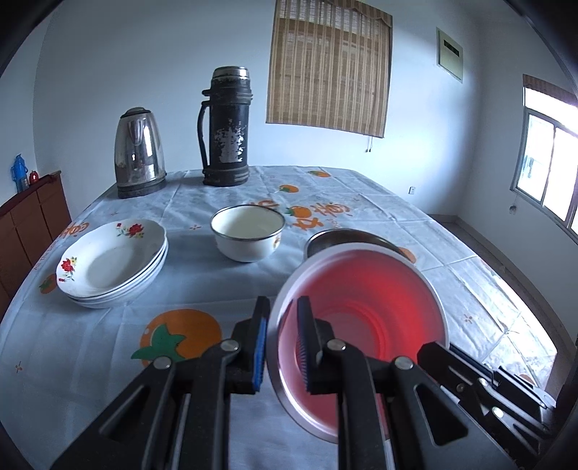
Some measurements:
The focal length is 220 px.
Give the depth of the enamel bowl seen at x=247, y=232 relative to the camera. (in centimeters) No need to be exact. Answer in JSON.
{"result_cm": 35}

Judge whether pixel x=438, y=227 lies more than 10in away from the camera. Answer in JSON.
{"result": true}

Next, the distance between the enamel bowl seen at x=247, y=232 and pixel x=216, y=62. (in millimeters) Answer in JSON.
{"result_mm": 1748}

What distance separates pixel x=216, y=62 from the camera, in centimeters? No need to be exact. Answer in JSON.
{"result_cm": 123}

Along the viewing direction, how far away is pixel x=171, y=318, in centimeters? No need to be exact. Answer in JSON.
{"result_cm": 21}

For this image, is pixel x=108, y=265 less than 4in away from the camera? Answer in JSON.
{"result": false}

